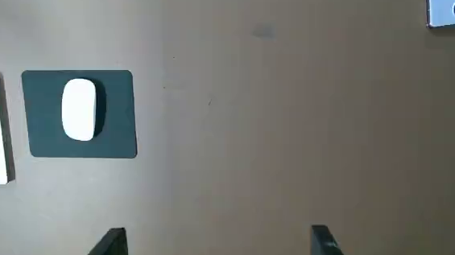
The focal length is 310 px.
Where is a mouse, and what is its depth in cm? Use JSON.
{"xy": [79, 94], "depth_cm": 55.2}
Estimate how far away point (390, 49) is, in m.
0.529
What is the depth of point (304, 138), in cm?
56.0
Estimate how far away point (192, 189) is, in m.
0.587
